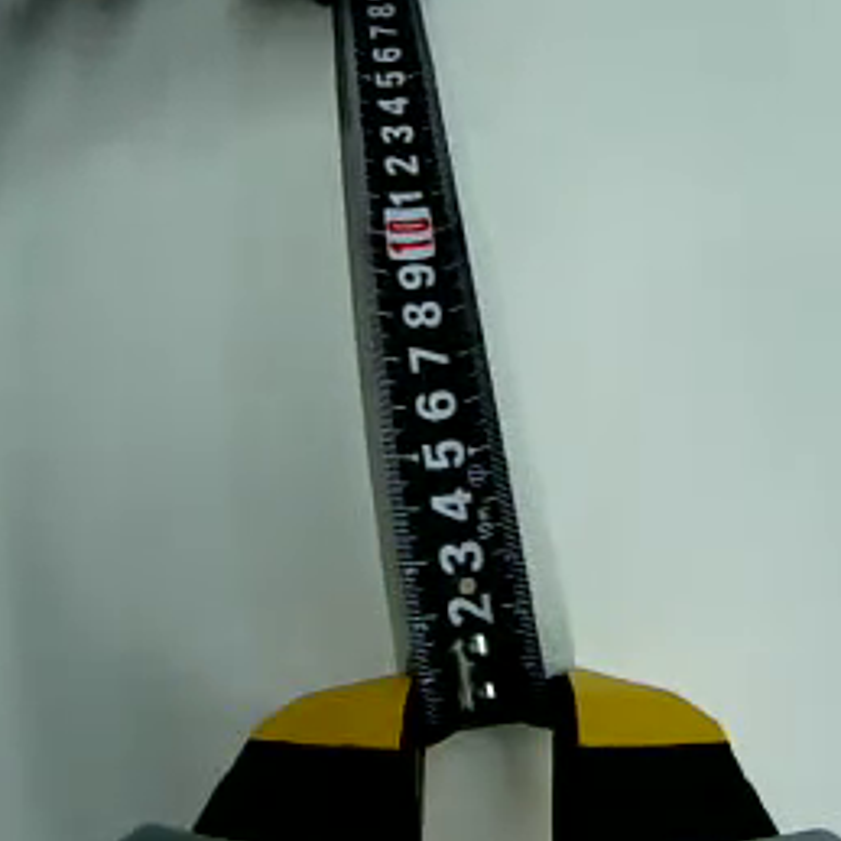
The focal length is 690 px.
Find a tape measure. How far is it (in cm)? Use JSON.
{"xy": [443, 485], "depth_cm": 11.9}
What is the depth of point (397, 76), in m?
0.161
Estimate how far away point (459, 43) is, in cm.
18.6
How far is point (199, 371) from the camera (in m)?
0.150
